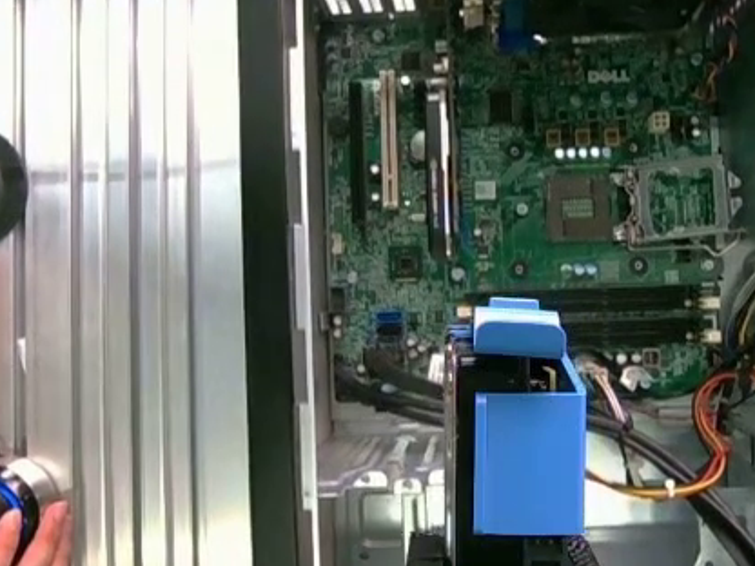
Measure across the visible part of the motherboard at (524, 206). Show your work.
Actual size ≈ 24.7 cm
Opposite edges: (328, 192), (728, 222)
Size in the image = sqrt((728 - 328)^2 + (222 - 192)^2) = 401 px
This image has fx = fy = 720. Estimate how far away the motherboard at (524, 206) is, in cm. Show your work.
Depth = focal length * actual size / size in the image = 720 * 24.7 / 401 = 44.3 cm
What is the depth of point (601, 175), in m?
0.454
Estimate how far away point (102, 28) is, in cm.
48.3
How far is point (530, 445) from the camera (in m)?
0.125
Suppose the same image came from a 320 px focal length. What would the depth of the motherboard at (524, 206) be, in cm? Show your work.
Depth = focal length * actual size / size in the image = 320 * 24.7 / 401 = 19.7 cm
